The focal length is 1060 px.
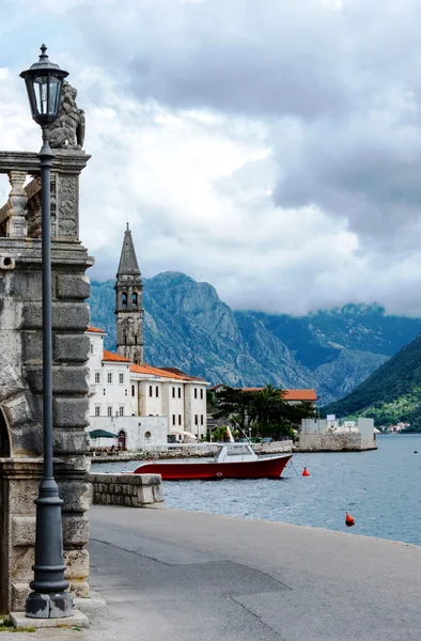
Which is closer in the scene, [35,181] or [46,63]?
[46,63]

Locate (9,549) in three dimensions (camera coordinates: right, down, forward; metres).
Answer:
(-2.11, 2.40, 11.13)

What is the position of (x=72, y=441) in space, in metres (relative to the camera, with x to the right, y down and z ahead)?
(-1.51, 1.32, 11.58)

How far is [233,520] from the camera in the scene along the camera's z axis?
22969mm

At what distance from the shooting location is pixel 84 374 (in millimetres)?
11773

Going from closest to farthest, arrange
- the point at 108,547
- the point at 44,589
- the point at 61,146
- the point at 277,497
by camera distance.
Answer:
1. the point at 44,589
2. the point at 61,146
3. the point at 108,547
4. the point at 277,497

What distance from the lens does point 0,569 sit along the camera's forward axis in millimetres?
11602

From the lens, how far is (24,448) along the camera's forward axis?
11383mm

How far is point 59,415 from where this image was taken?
1157 centimetres

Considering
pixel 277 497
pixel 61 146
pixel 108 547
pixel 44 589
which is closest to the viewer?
pixel 44 589

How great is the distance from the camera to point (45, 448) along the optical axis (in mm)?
10406

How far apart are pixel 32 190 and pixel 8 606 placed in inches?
183

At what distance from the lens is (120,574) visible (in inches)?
561

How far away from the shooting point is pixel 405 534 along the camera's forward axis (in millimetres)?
40062

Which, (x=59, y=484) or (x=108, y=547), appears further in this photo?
(x=108, y=547)

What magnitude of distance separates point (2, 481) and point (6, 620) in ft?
5.22

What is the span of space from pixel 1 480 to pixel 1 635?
2216 millimetres

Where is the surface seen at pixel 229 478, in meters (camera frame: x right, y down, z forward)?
(1.38, 11.66, 78.69)

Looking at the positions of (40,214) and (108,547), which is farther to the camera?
(108,547)

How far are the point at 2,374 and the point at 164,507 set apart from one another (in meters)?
15.2

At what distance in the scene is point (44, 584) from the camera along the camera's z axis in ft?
33.4

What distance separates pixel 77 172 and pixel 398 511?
4401 centimetres

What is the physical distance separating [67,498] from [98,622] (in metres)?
1.56
